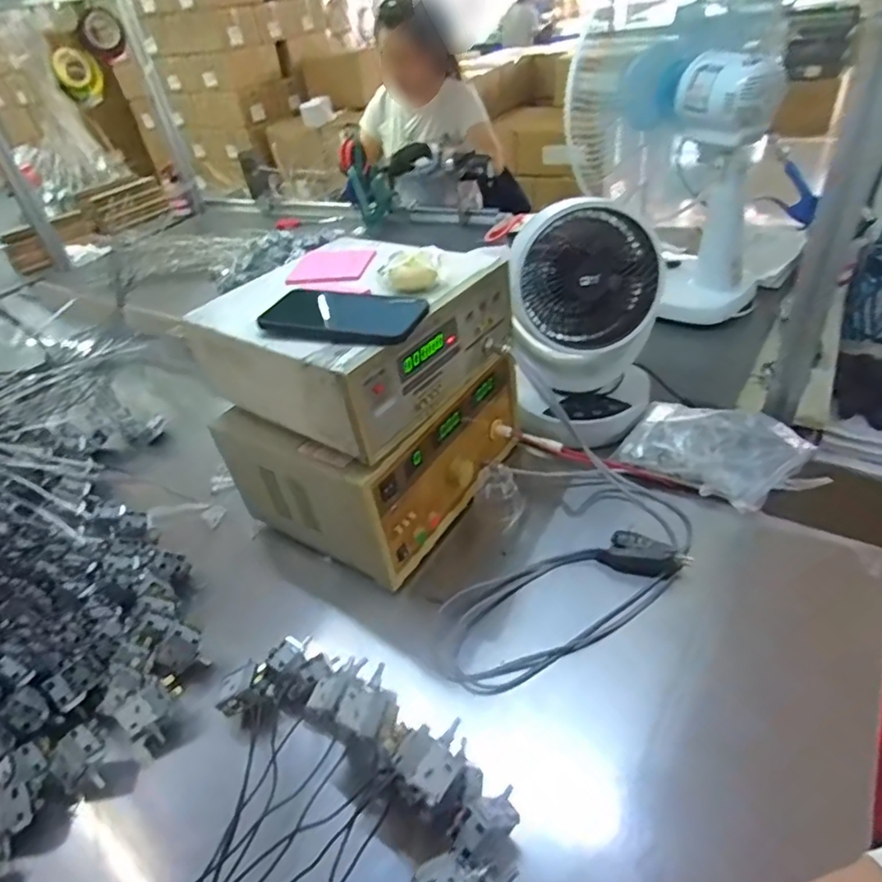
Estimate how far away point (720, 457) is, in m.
0.712
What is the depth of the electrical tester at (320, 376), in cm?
67.8
